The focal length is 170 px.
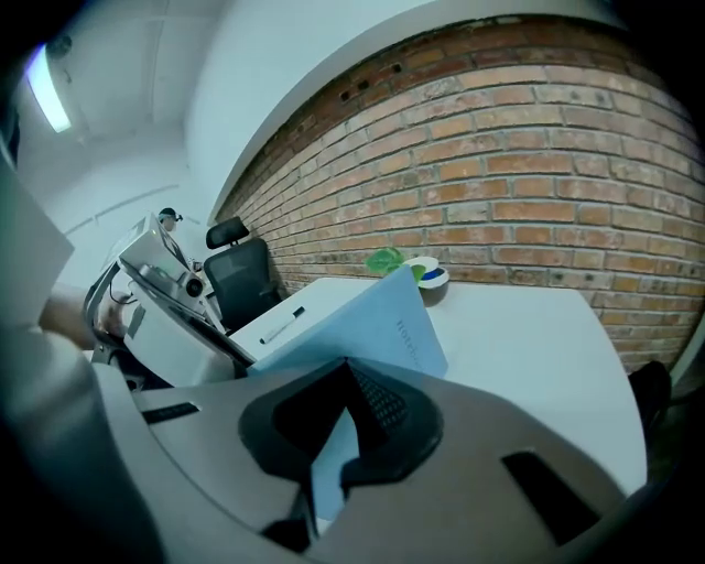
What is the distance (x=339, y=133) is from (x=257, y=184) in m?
0.706

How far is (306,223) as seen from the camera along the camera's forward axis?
0.778m

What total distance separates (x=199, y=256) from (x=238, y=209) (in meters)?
1.236

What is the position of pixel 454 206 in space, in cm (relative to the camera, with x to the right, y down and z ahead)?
(28.7, -19.2, 39.1)

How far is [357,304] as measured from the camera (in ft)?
0.390

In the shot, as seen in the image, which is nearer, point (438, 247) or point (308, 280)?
point (438, 247)

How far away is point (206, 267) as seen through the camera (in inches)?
40.14

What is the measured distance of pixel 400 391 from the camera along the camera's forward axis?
0.222 feet

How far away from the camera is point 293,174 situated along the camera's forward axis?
69.5 cm

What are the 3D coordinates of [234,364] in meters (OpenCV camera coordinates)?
(-0.059, 0.045, 0.070)

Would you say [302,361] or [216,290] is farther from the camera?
[216,290]

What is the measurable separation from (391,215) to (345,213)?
0.191 metres

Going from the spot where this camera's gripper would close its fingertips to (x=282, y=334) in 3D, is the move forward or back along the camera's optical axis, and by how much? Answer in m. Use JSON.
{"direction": "forward", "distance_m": 0.266}

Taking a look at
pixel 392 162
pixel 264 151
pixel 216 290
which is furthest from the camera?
pixel 216 290

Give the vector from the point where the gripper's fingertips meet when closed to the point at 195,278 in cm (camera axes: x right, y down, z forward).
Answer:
(-14.6, -5.2, 2.5)

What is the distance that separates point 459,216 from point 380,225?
254 mm

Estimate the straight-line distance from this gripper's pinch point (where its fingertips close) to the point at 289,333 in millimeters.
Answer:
307

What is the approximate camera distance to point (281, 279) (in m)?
1.212

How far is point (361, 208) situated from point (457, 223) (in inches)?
12.58

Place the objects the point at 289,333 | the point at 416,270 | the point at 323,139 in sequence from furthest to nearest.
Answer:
the point at 323,139, the point at 289,333, the point at 416,270

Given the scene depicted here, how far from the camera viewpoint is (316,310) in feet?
1.453

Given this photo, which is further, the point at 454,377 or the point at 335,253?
the point at 335,253

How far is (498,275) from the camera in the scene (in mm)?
385

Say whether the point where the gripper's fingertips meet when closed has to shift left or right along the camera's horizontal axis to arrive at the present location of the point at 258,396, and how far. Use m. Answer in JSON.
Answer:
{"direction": "left", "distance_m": 0.032}

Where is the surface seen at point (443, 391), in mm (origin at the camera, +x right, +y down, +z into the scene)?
(44, 54, 63)

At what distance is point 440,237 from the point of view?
17.75 inches

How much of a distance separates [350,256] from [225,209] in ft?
5.451
